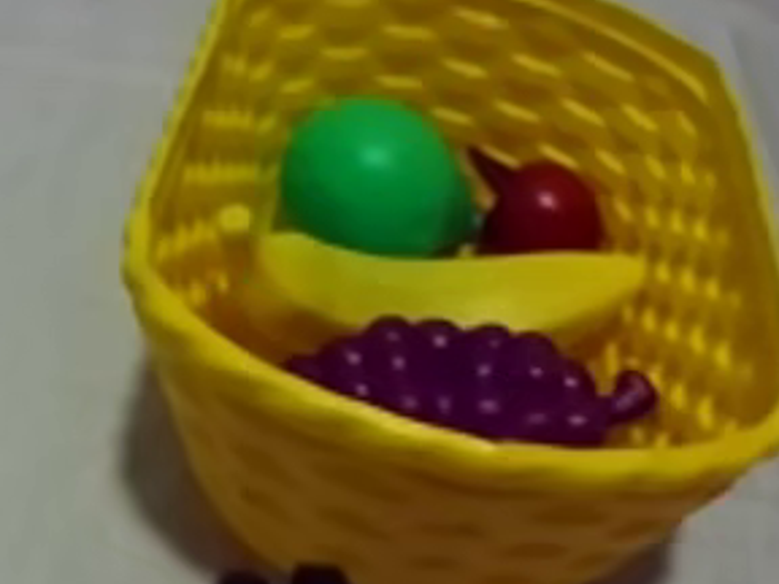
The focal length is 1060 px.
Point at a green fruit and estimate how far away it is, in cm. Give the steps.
Location: (371, 174)
Edges: (282, 177), (463, 177)
Size in pixels = 463 − 282 = 181 px
Physical size ≈ 6.6 cm
Depth = focal length × physical size / size in pixels = 1060 × 6.6 / 181 = 38.7 cm
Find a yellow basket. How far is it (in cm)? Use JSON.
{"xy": [466, 523], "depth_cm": 24.8}
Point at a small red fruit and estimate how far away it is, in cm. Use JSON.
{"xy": [547, 212], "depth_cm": 38.5}
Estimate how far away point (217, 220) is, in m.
0.321
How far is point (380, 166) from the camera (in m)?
0.361
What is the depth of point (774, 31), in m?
0.598
